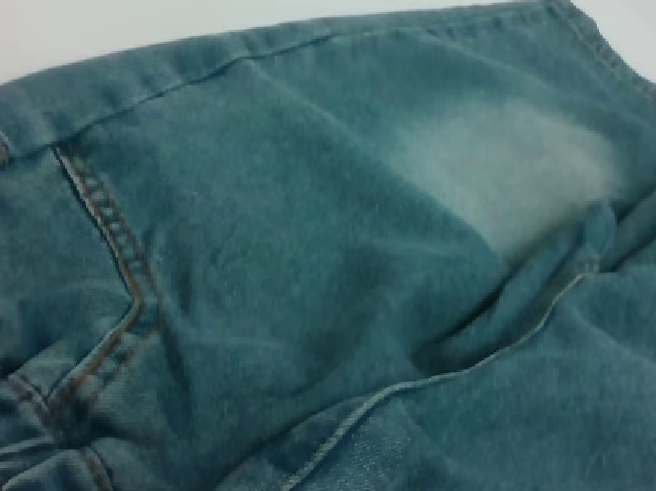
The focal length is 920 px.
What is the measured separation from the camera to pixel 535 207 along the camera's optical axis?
423 mm

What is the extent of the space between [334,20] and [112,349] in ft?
0.783

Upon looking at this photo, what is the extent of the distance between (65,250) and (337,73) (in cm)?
18.2

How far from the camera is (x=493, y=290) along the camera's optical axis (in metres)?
0.352

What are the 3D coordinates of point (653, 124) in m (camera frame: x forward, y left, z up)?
(0.527, -0.179, 0.066)

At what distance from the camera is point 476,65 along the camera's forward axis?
0.476m

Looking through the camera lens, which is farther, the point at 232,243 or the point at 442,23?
the point at 442,23

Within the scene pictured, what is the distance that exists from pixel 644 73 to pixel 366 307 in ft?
1.121

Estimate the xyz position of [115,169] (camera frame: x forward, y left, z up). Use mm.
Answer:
(298, 69, 25)

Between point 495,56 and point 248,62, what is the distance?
0.556ft

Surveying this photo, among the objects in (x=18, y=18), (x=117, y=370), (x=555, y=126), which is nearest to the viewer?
(x=117, y=370)

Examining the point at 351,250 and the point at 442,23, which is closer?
the point at 351,250

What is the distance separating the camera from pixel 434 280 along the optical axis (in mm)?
333

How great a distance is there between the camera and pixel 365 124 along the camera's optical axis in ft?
1.300

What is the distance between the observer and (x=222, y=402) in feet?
0.842

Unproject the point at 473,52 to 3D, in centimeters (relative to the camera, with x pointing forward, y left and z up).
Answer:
(48.6, -7.5, 10.0)

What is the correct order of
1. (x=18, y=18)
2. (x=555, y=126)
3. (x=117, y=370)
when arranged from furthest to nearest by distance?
(x=555, y=126)
(x=18, y=18)
(x=117, y=370)

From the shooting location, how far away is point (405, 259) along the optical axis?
0.333 metres

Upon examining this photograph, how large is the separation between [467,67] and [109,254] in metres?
0.255

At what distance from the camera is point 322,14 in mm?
446

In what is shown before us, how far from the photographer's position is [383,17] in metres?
0.462

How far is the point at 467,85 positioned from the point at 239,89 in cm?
14.6
